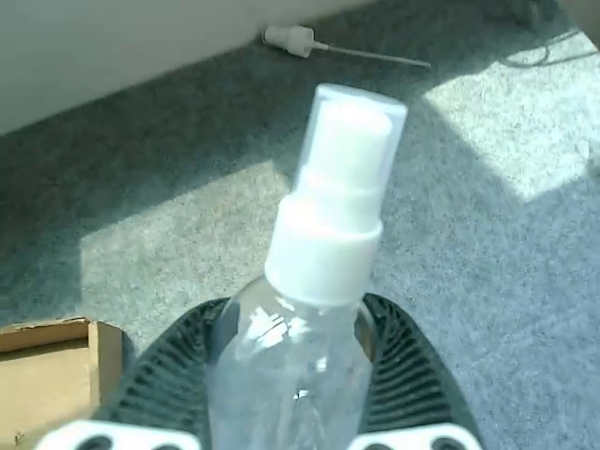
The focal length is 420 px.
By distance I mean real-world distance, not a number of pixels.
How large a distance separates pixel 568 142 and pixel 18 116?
44.1 cm

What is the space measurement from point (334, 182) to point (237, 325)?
4.4cm

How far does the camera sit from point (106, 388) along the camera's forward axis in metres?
0.252

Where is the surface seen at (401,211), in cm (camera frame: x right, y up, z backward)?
(6.9, 1.1, -32.1)

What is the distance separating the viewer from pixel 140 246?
31.4 cm

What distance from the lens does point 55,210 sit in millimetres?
324

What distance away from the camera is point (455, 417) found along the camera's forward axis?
0.263ft

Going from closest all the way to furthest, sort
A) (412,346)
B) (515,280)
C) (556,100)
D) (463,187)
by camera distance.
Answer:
1. (412,346)
2. (515,280)
3. (463,187)
4. (556,100)

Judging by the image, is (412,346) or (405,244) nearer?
(412,346)

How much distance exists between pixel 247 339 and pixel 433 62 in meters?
0.335

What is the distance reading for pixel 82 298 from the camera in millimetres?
301

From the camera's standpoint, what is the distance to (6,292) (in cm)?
30.3

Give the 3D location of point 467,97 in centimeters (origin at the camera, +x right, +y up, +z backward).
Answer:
(13.1, 10.7, -35.5)

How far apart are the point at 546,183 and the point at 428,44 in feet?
0.512

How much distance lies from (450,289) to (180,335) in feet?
0.783

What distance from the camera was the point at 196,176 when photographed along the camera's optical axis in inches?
13.11

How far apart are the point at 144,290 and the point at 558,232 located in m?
0.304

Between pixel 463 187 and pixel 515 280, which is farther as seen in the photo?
pixel 463 187

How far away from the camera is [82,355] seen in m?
0.285

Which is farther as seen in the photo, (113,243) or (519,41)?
(519,41)

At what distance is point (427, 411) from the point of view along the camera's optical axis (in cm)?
8.2

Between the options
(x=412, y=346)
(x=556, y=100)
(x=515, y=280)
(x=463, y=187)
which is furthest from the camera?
(x=556, y=100)

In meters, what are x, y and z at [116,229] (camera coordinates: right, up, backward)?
(-0.146, -0.003, -0.319)
